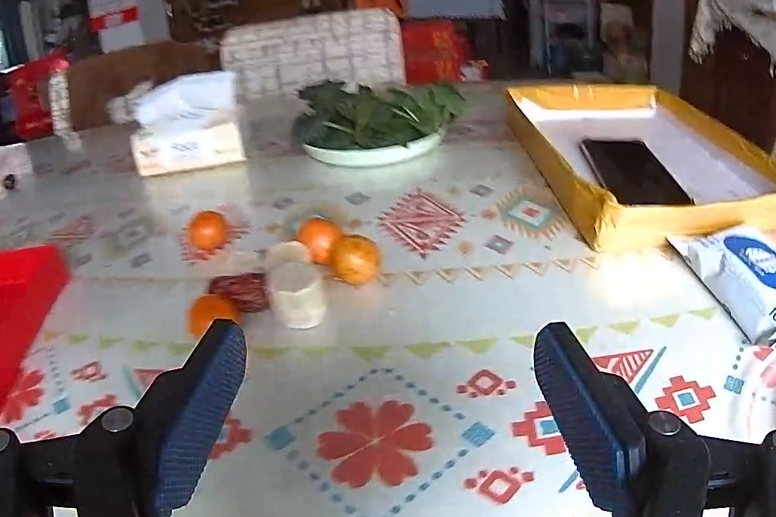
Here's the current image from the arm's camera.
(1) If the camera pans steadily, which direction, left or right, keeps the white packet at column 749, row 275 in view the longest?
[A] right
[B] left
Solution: [A]
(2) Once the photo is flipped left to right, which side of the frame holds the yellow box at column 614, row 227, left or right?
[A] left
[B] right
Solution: [A]
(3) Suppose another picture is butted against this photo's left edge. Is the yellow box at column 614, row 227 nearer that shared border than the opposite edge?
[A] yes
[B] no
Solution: [B]
